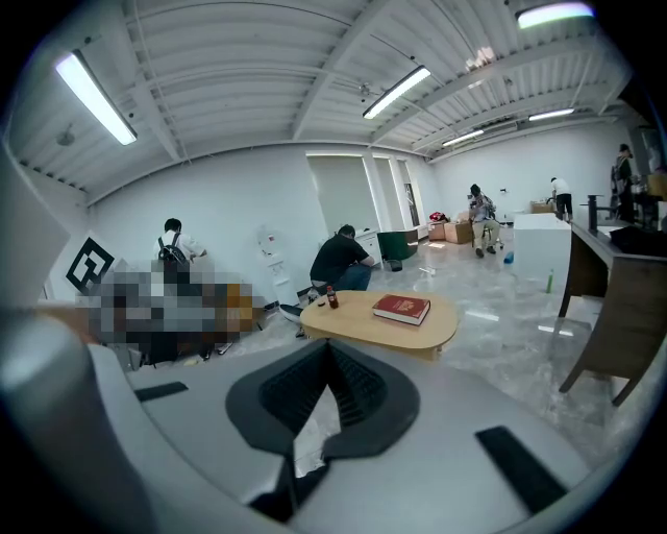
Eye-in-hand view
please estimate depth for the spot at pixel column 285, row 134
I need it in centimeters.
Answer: 228.0cm
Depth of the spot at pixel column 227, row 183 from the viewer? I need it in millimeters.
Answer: 2096mm
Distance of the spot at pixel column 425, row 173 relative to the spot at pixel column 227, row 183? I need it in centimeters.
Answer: 567.4cm
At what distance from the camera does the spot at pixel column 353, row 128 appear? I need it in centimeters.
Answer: 269.7cm
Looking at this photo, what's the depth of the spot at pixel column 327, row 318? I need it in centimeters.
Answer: 98.7cm
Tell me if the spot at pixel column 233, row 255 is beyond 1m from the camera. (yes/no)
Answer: Yes
